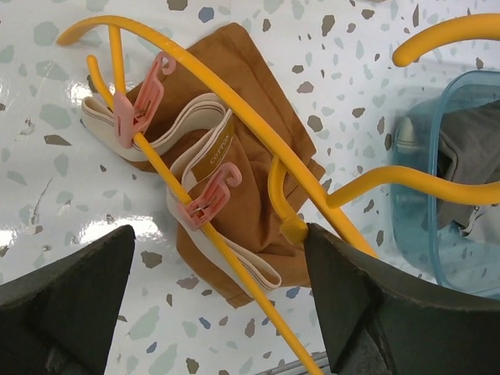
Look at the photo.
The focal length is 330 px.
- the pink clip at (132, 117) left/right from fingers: Left: 56 mm
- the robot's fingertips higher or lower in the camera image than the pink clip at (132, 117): Lower
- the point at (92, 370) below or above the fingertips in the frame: Below
